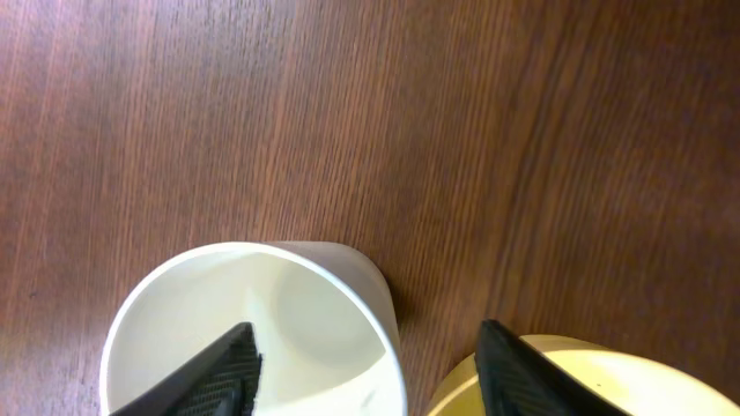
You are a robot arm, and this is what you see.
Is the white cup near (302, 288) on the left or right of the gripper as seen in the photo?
Left
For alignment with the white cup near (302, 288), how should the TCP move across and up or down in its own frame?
Left 3.1 centimetres / down 3.7 centimetres
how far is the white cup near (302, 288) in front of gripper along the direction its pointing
Around 6.9 centimetres
